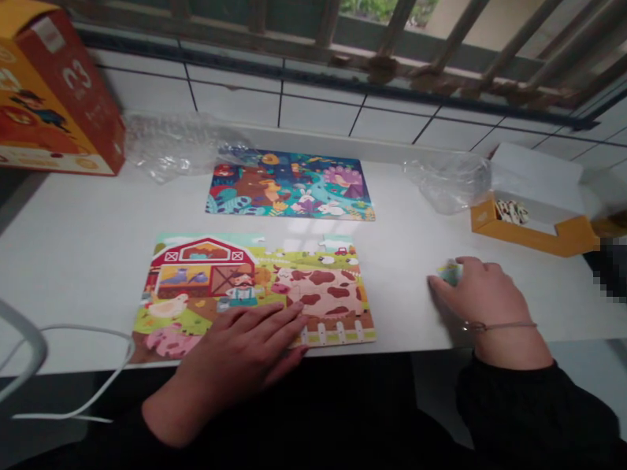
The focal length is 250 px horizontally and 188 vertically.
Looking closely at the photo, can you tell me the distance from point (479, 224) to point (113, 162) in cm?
67.3

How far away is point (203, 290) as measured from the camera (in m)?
0.34

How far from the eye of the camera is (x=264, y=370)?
25.9 cm

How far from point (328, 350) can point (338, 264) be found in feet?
0.54

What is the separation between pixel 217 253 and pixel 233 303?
104 mm

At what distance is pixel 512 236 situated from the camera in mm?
500

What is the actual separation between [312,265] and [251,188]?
0.23 meters

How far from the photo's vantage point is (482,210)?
514 mm

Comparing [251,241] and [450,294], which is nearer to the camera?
[450,294]

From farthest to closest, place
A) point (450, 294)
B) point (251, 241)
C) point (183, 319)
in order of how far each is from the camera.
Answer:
point (251, 241) → point (450, 294) → point (183, 319)

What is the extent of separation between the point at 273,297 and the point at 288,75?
1.543 feet

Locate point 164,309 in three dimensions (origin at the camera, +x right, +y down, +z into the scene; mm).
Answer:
(-191, 128, 317)

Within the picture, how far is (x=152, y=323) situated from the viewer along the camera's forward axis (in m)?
0.30

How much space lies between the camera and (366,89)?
1.505ft

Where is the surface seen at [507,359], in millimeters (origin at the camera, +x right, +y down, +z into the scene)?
(210, 181, 260)

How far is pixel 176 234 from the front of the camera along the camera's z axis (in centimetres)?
38.5

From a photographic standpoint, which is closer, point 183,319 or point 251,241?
point 183,319

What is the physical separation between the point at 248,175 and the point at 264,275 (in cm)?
26.9

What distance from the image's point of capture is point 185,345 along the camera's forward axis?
29.5cm

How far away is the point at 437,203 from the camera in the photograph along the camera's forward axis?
1.814 ft

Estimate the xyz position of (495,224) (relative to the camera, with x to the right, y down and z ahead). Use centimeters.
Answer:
(35.0, -2.5, 48.5)

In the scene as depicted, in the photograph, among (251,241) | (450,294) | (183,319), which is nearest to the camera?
(183,319)
